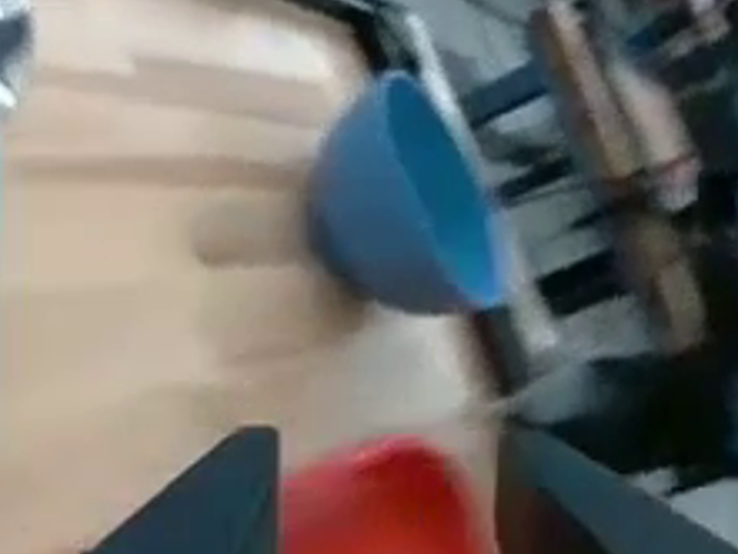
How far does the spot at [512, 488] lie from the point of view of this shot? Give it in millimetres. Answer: 101 mm
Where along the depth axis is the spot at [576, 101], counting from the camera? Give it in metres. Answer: 1.825 m
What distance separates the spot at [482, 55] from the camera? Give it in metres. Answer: 4.595 m
